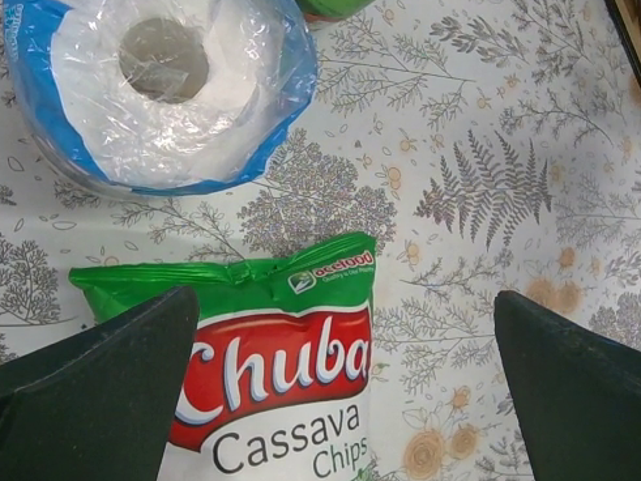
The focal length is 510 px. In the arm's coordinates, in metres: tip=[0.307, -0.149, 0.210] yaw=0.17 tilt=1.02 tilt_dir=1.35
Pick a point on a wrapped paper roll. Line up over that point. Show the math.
Wrapped paper roll: at (157, 58)
Where the gripper would land: (201, 277)
Offset right in the picture: about -0.039 m
Offset up in the picture: about 0.086 m
Picture right, in the arm's axes = (cos(yaw), sin(yaw)) = (cos(0.17), sin(0.17)) = (0.986, 0.169)
Picture up, in the arm's axes = (-sin(yaw), cos(yaw)) = (-0.169, 0.986)
Move = offset right * picture right + offset up * picture up = -0.039 * (0.986, 0.169) + 0.086 * (-0.169, 0.986) = (-0.053, 0.078) m
Goal = tip + move = (0.307, -0.149) + (-0.053, 0.078) = (0.254, -0.071) m
Length of the move = sqrt((-0.053)^2 + 0.078^2) = 0.094 m
Lined up already (within 0.02 m)? 0.094 >= 0.02, so no
